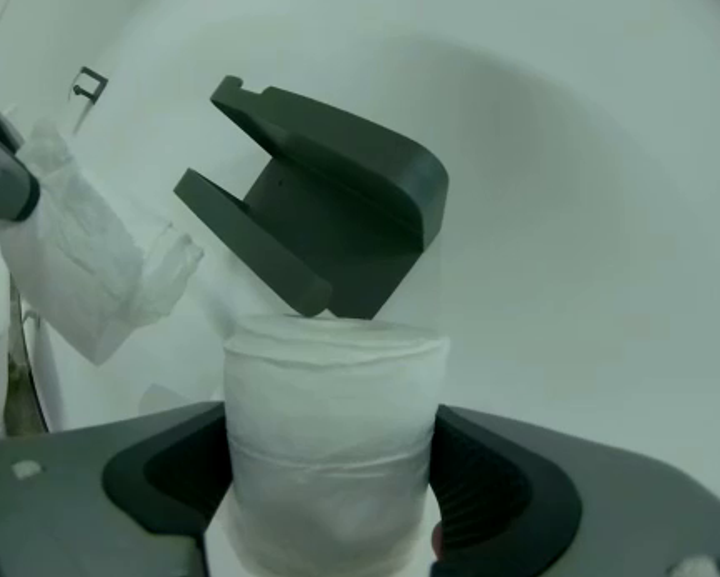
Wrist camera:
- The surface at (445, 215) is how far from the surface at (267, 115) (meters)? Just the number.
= 0.13
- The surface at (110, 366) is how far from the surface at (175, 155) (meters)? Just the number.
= 0.32
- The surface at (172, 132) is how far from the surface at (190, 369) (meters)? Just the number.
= 0.32
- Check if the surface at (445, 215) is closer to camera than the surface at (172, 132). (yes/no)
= Yes
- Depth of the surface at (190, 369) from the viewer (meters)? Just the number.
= 0.22
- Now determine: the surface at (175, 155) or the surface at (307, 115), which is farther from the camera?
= surface at (175, 155)
